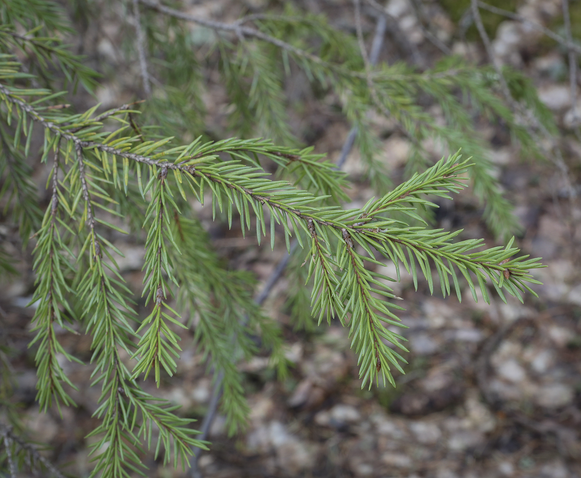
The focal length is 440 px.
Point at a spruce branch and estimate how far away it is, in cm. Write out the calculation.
Pixel: (52, 304)
Edge pixels: (45, 409), (56, 150)
Apparent size = sqrt((56 - 45)^2 + (409 - 150)^2) = 259 px
Actual size ≈ 14.0 cm
Depth = focal length * actual size / apparent size = 440 * 14.0 / 259 = 23.8 cm
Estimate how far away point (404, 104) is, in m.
0.344
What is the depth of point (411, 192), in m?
0.222
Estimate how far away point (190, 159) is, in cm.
23.0
